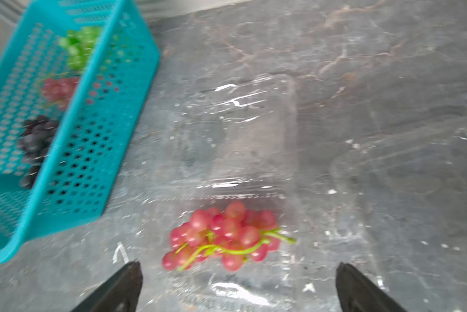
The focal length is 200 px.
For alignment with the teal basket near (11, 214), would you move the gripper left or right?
Left, I think.

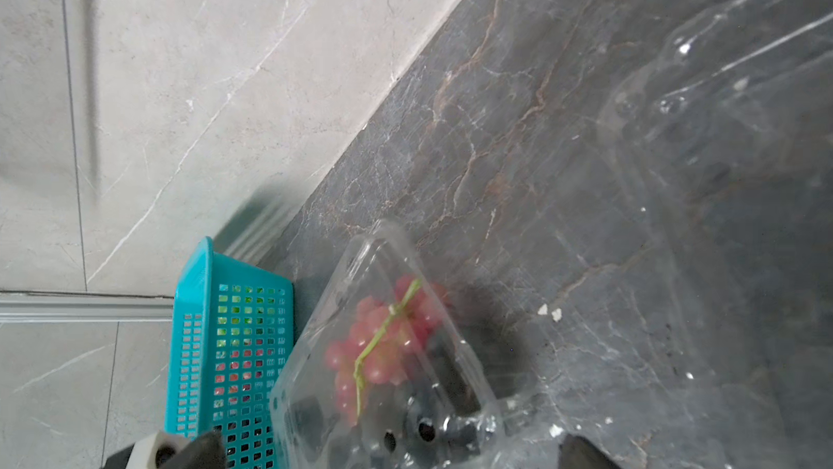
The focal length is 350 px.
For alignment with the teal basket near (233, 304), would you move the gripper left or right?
Left, I think.

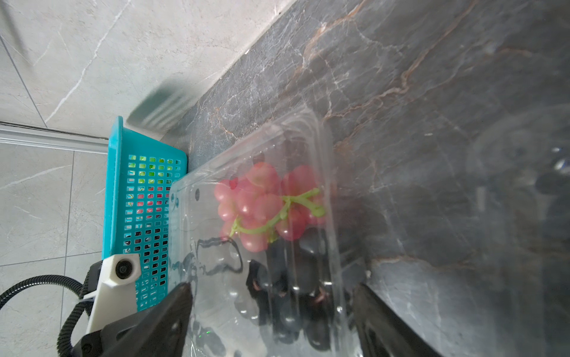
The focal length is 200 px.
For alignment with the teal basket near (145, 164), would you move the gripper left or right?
Left, I think.

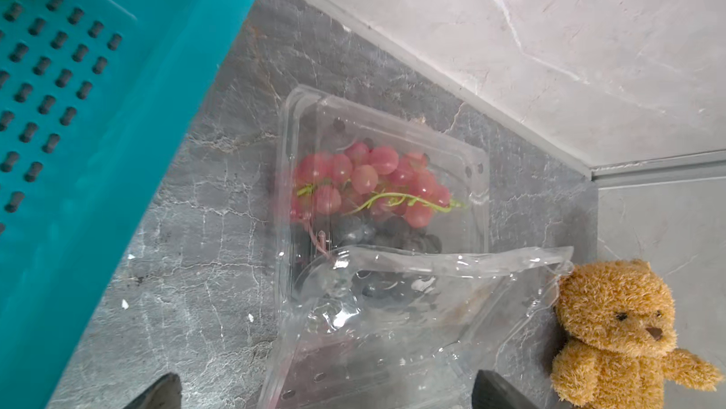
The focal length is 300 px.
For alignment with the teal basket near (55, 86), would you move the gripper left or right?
Left, I think.

